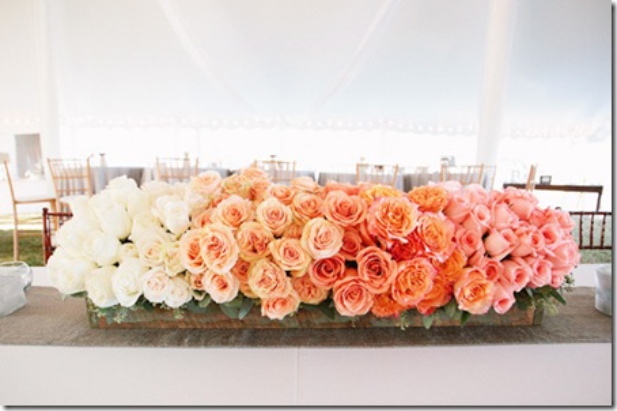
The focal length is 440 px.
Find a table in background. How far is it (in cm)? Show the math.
Position in the image: (563, 188)
Opposite edges: (504, 183), (601, 192)
Size in the image = √((601 − 504)² + (192 − 183)²) = 97 px
Physical size ≈ 94.2 cm
Depth = focal length × physical size / size in the image = 440 × 94.2 / 97 = 427.3 cm
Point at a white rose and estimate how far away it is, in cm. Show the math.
Position in the image: (68, 271)
Opposite edges: (49, 260), (84, 281)
Size in the image = √((84 − 49)² + (281 − 260)²) = 41 px
Physical size ≈ 6.0 cm
Depth = focal length × physical size / size in the image = 440 × 6.0 / 41 = 64.4 cm
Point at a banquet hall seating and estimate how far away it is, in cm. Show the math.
Position in the image: (69, 180)
Opposite edges: (67, 211), (72, 158)
Size in the image = √((72 − 67)² + (211 − 158)²) = 53 px
Physical size ≈ 47.1 cm
Depth = focal length × physical size / size in the image = 440 × 47.1 / 53 = 391.0 cm
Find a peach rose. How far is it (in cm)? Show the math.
Position in the image: (219, 248)
Opposite edges: (214, 223), (223, 272)
Size in the image = √((223 − 214)² + (272 − 223)²) = 50 px
Physical size ≈ 6.8 cm
Depth = focal length × physical size / size in the image = 440 × 6.8 / 50 = 59.8 cm
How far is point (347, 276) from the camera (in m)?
0.625
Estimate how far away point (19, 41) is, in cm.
526.9
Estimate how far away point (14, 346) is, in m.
0.689
